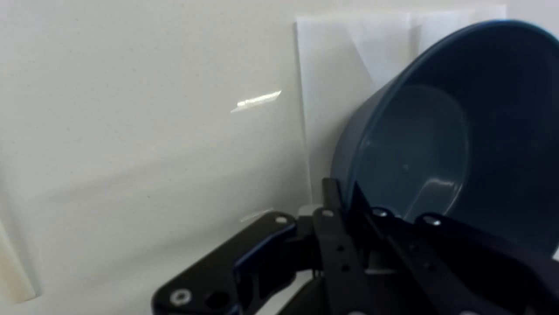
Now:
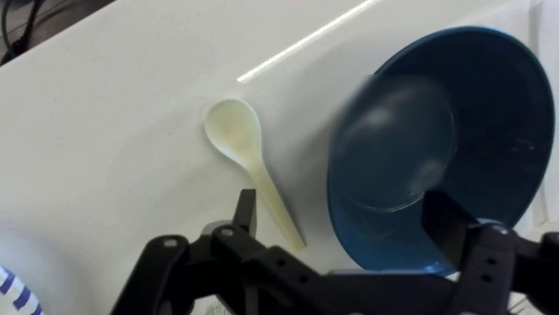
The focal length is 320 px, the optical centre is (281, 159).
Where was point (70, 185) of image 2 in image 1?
out of view
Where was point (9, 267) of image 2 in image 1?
out of view
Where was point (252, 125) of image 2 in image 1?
out of view
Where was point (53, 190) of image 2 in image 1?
out of view
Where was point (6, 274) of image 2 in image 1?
out of view
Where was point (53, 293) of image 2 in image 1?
out of view
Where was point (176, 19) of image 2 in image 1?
out of view
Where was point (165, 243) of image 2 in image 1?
on the gripper
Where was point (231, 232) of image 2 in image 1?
on the gripper
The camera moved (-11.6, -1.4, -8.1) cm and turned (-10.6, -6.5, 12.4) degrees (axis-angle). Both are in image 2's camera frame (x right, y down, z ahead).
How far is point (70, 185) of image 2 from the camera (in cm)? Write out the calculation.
In image 1: out of view, so can't triangulate
Depth by eye ≈ 21.5 cm
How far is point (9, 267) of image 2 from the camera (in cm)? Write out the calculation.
In image 1: out of view, so can't triangulate
Depth by eye ≈ 22.0 cm
